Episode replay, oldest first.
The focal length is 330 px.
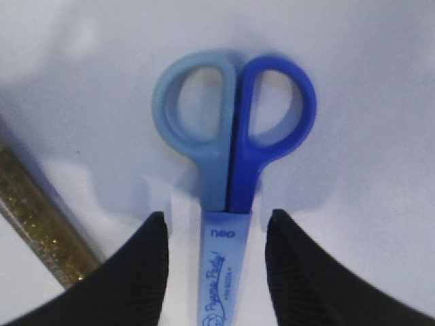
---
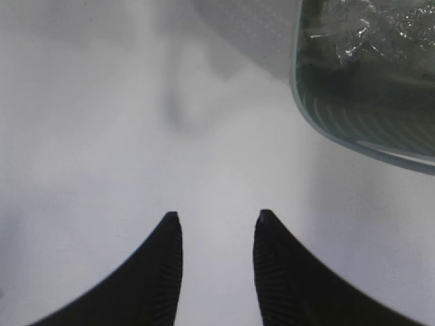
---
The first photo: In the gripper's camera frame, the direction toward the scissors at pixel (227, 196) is up.
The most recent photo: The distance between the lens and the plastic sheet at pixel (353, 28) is 200 mm.
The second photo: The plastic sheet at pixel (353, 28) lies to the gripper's right.
